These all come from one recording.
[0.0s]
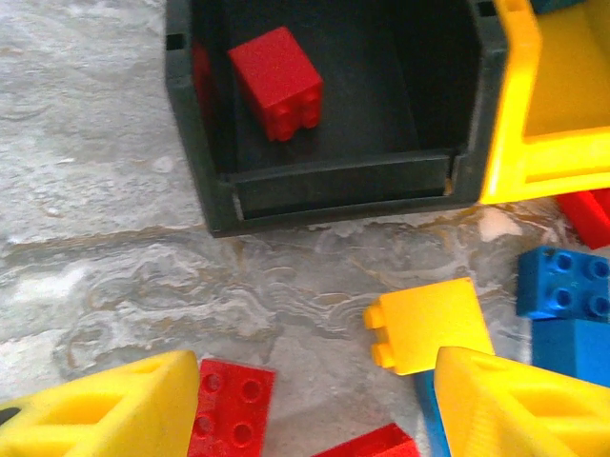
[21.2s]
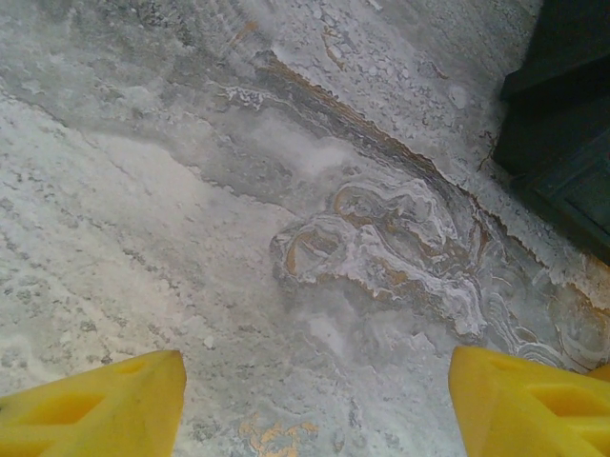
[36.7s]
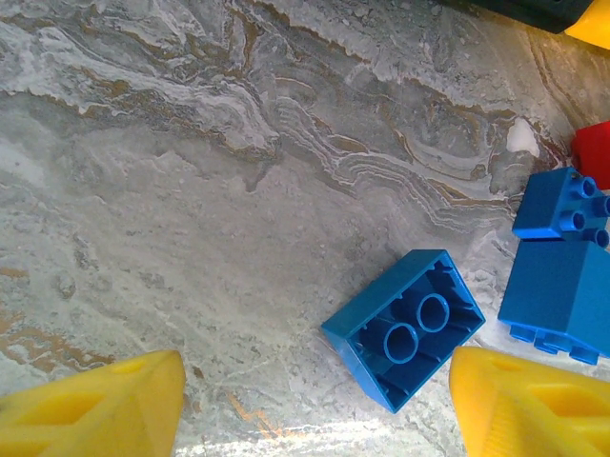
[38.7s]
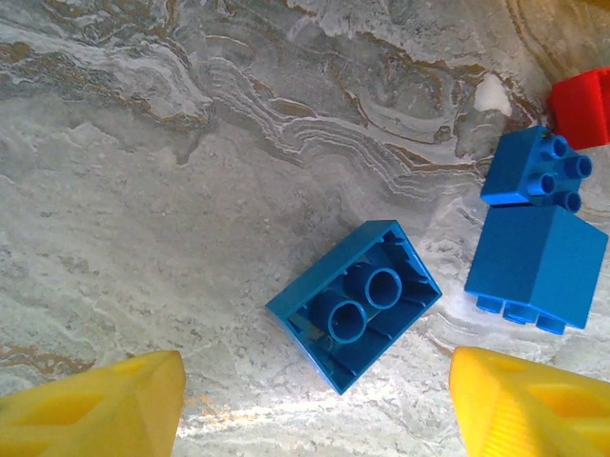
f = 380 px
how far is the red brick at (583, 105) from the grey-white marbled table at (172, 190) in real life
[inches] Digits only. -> 6.8
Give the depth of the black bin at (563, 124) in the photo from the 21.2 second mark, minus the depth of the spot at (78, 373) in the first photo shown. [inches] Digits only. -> -1.0
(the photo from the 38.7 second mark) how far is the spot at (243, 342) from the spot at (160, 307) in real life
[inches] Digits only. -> 1.1
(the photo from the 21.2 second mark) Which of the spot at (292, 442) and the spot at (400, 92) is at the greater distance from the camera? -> spot at (400, 92)
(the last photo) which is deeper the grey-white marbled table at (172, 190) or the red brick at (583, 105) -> red brick
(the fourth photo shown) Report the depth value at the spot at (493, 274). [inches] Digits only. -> 5.8
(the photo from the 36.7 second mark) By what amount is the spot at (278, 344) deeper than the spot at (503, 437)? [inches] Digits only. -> 2.4
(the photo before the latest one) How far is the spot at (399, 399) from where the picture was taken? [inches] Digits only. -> 4.7
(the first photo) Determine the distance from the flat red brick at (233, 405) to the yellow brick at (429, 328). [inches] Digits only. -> 3.3
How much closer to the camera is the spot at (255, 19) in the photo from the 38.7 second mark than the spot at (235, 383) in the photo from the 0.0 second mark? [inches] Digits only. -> 1.0
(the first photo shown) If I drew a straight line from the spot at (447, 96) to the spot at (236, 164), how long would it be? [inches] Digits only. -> 4.2
